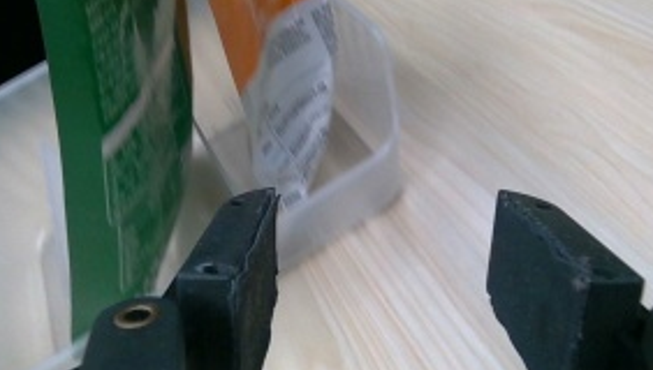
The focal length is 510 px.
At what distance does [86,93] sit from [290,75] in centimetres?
10.6

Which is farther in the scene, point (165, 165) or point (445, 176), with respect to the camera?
point (445, 176)

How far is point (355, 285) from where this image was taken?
0.820ft

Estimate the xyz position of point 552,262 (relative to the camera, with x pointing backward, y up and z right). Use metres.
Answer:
(-0.077, -0.012, 0.035)

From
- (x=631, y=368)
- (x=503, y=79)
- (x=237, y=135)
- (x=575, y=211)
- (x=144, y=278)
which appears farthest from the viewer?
(x=237, y=135)

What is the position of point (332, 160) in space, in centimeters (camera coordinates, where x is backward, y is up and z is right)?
(-30.1, 1.4, 0.4)

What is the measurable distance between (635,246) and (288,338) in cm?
16.5

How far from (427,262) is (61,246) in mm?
228

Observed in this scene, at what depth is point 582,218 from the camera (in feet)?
0.777

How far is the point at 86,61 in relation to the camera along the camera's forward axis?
0.140 m

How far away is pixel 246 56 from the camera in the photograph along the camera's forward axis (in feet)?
0.640

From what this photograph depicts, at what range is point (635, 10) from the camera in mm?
308

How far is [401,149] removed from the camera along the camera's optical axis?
0.294 metres

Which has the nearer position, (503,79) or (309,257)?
(309,257)

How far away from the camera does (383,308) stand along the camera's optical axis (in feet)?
0.783

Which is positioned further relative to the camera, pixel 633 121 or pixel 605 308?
pixel 633 121

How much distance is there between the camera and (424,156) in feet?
0.939

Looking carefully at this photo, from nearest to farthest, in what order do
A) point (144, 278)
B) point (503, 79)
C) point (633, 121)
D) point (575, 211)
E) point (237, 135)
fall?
1. point (144, 278)
2. point (575, 211)
3. point (633, 121)
4. point (503, 79)
5. point (237, 135)

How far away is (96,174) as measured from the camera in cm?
15.7

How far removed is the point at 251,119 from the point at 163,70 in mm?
39

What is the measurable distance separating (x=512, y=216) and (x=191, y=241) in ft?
0.764

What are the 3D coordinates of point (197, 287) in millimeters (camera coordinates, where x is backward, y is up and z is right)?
(-70, -14, -18)

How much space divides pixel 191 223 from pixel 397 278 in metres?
0.130
